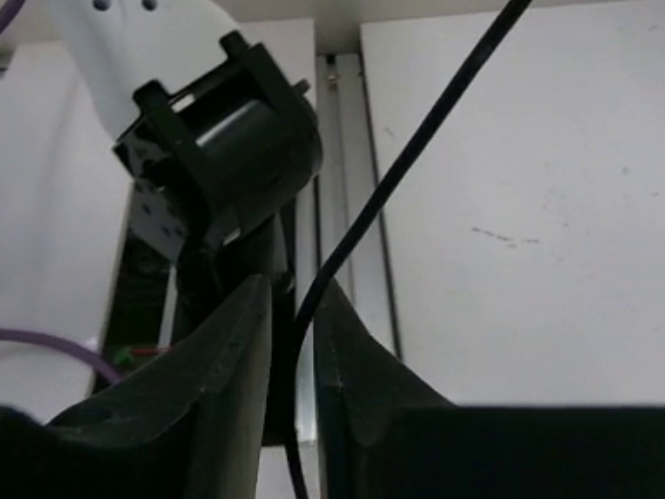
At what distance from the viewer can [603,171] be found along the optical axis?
0.452 meters

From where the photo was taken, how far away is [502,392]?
0.353m

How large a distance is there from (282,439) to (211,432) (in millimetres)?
270

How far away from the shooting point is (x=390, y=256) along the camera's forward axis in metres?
0.419

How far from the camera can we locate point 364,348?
0.101 metres

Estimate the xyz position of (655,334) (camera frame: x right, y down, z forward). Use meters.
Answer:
(0.171, 0.045, 0.368)

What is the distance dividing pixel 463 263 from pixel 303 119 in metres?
0.158

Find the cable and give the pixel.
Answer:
(493,37)

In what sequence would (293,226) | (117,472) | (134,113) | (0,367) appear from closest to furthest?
(117,472) < (134,113) < (0,367) < (293,226)

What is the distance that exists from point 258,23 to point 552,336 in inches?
14.76

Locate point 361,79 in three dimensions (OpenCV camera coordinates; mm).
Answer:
(24, -142, 562)

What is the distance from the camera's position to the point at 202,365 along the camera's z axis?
94 mm

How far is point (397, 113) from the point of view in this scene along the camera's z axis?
20.03 inches

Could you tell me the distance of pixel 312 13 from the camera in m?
0.585

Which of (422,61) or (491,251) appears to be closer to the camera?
(491,251)

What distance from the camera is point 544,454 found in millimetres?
33

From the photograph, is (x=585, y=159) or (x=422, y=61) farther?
(x=422, y=61)

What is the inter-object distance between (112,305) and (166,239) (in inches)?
4.46
